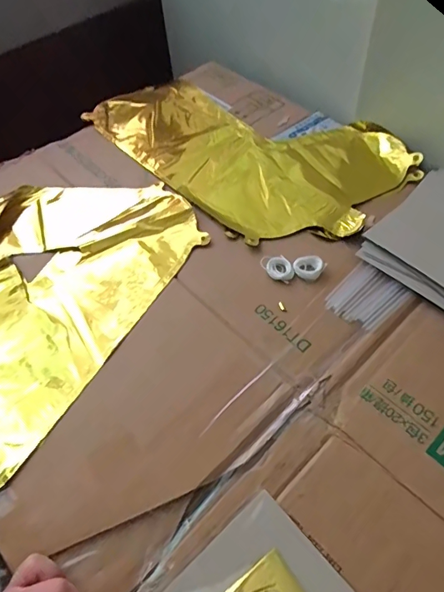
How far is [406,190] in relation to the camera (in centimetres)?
51.9

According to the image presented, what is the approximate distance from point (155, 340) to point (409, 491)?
0.243 meters

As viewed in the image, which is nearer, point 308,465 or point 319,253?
point 308,465

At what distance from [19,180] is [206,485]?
450mm

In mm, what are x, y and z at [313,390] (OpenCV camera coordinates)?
(78, 81, 378)

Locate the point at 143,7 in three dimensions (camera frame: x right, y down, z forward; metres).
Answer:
(-0.169, -0.620, 0.953)

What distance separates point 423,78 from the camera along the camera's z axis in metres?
0.654

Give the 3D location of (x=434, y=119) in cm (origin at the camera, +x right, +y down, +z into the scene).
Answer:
(32.5, -27.0, 68.0)

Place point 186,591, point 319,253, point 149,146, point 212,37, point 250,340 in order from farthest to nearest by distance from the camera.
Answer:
point 212,37 → point 149,146 → point 319,253 → point 250,340 → point 186,591

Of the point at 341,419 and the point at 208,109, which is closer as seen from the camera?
the point at 341,419

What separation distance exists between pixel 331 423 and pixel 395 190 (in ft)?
0.989

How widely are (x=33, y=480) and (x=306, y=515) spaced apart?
8.42 inches

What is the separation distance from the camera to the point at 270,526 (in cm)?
32.1

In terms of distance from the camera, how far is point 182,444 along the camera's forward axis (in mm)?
363

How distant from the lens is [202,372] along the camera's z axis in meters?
0.395

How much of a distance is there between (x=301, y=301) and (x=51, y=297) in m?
0.250

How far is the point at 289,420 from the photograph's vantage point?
36.6cm

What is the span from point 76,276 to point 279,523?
301 mm

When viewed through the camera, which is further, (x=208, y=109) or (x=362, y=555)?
(x=208, y=109)

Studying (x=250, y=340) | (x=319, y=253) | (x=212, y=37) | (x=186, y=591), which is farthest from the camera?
(x=212, y=37)

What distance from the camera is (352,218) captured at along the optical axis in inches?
18.99

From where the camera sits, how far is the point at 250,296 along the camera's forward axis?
437 mm

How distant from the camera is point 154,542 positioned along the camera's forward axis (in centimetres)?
32.6
